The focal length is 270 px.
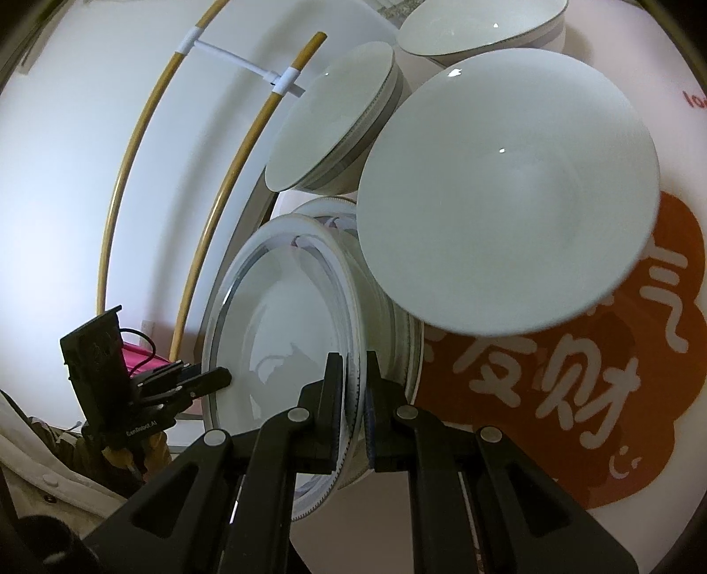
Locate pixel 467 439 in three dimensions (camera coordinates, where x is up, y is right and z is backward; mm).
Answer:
(-44, 37, -67)

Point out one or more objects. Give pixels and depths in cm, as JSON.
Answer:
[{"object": "held plate", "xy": [283, 349], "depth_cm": 17.1}]

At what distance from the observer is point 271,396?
0.171 meters

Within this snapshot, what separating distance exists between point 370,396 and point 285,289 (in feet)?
0.359

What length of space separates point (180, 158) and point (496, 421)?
4.795ft

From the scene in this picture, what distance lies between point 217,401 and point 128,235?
4.611ft

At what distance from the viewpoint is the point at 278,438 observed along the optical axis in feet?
0.216

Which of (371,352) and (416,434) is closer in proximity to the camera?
(416,434)

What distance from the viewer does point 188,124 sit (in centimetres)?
95.8

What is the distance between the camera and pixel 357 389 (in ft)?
0.316

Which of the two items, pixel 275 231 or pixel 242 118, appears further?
pixel 242 118

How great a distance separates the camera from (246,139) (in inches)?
36.99

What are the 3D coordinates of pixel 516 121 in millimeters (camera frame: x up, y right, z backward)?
(85, 84, -93)

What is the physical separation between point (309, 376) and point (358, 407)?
6.0cm

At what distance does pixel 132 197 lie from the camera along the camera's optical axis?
3.248ft

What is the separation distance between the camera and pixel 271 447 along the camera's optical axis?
6.2cm

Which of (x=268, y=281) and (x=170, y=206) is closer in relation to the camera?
(x=268, y=281)

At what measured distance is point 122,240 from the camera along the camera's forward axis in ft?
3.517
